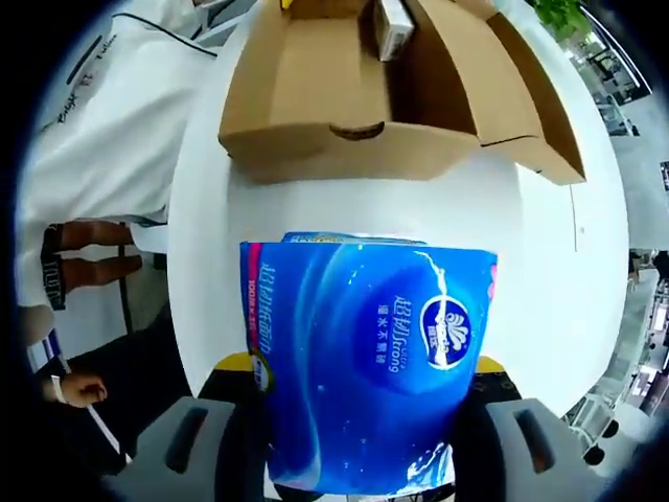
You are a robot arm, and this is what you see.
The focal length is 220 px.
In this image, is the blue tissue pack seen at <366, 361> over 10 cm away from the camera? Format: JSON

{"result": false}

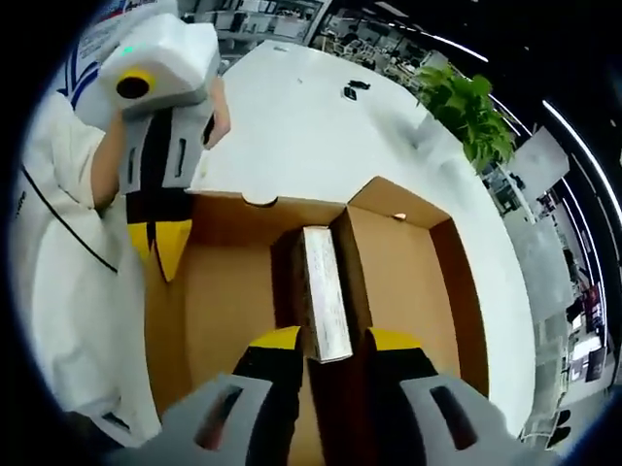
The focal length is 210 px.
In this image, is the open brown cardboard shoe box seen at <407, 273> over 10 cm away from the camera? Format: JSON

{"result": true}

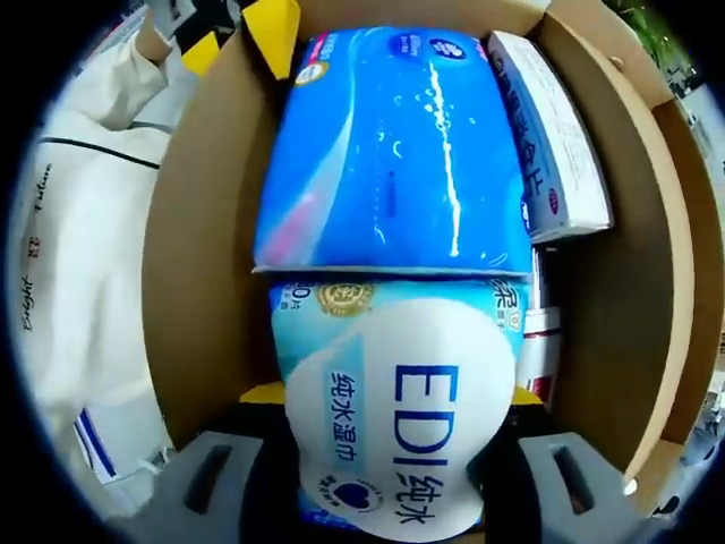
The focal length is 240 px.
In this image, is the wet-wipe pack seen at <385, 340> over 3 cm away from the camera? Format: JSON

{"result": true}

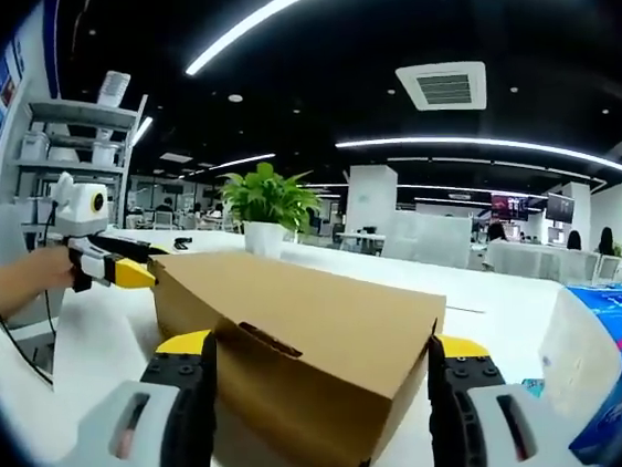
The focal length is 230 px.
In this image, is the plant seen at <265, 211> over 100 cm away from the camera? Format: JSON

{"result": false}

